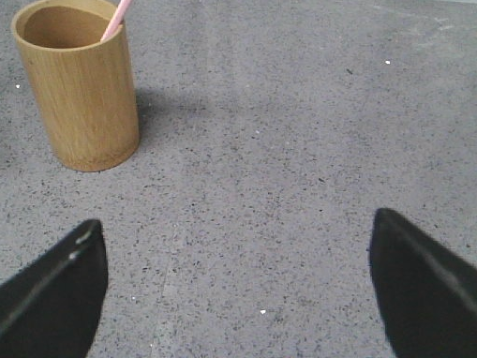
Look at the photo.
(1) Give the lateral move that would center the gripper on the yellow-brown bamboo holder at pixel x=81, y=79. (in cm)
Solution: left by 11.6 centimeters
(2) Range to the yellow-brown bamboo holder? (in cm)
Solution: 33.3 centimeters
